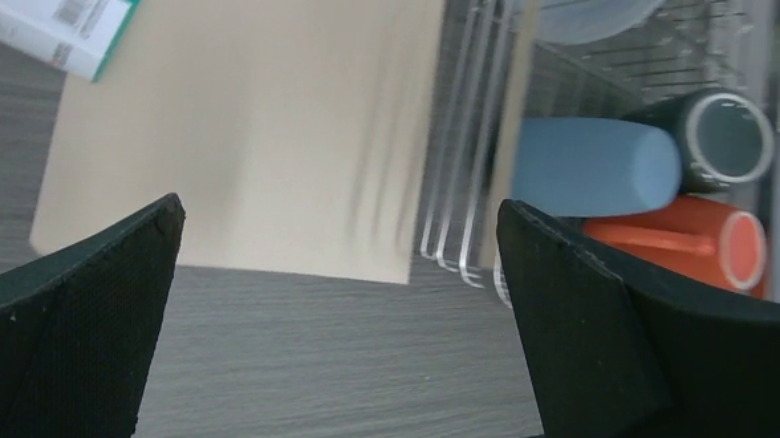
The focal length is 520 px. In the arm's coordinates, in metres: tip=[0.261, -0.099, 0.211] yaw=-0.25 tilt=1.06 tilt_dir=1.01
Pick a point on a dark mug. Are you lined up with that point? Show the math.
Dark mug: pixel (722, 133)
Spot straight below the gripper: (196, 201)
Gap right in the image: about 0.382 m
Gap up in the image: about 0.051 m
Image right, in the arm's axes = (cos(yaw), sin(yaw)) = (cos(-0.25), sin(-0.25)) = (0.969, -0.247)
Image up, in the arm's axes = (-sin(yaw), cos(yaw)) = (0.247, 0.969)
Move = gap right * image right + gap up * image up = 0.382 * (0.969, -0.247) + 0.051 * (0.247, 0.969) = (0.383, -0.045) m
New position = tip + move = (0.261, -0.099) + (0.383, -0.045) = (0.644, -0.144) m
Distance to move = sqrt(0.383^2 + (-0.045)^2) = 0.386 m
Lined up (within 0.02 m)? 0.386 >= 0.02, so no
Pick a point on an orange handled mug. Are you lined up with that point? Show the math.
Orange handled mug: pixel (705, 239)
Spot straight below the gripper: (196, 201)
Gap right in the image: about 0.329 m
Gap up in the image: about -0.030 m
Image right, in the arm's axes = (cos(yaw), sin(yaw)) = (cos(-0.25), sin(-0.25)) = (0.969, -0.247)
Image up, in the arm's axes = (-sin(yaw), cos(yaw)) = (0.247, 0.969)
Move = gap right * image right + gap up * image up = 0.329 * (0.969, -0.247) + (-0.030) * (0.247, 0.969) = (0.311, -0.110) m
New position = tip + move = (0.261, -0.099) + (0.311, -0.110) = (0.572, -0.209) m
Distance to move = sqrt(0.311^2 + (-0.110)^2) = 0.330 m
Lined up (within 0.02 m)? 0.330 >= 0.02, so no
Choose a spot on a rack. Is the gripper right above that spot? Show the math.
Rack: pixel (456, 199)
Spot straight below the gripper: (196, 201)
Gap right in the image: about 0.204 m
Gap up in the image: about 0.000 m
Image right, in the arm's axes = (cos(yaw), sin(yaw)) = (cos(-0.25), sin(-0.25)) = (0.969, -0.247)
Image up, in the arm's axes = (-sin(yaw), cos(yaw)) = (0.247, 0.969)
Move = gap right * image right + gap up * image up = 0.204 * (0.969, -0.247) + 0.000 * (0.247, 0.969) = (0.198, -0.050) m
New position = tip + move = (0.261, -0.099) + (0.198, -0.050) = (0.459, -0.149) m
Distance to move = sqrt(0.198^2 + (-0.050)^2) = 0.204 m
Lined up (within 0.02 m)? 0.204 >= 0.02, so no
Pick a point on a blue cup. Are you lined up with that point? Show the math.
Blue cup: pixel (581, 166)
Spot straight below the gripper: (196, 201)
Gap right in the image: about 0.228 m
Gap up in the image: about 0.022 m
Image right, in the arm's axes = (cos(yaw), sin(yaw)) = (cos(-0.25), sin(-0.25)) = (0.969, -0.247)
Image up, in the arm's axes = (-sin(yaw), cos(yaw)) = (0.247, 0.969)
Move = gap right * image right + gap up * image up = 0.228 * (0.969, -0.247) + 0.022 * (0.247, 0.969) = (0.226, -0.035) m
New position = tip + move = (0.261, -0.099) + (0.226, -0.035) = (0.487, -0.134) m
Distance to move = sqrt(0.226^2 + (-0.035)^2) = 0.229 m
Lined up (within 0.02 m)? 0.229 >= 0.02, so no
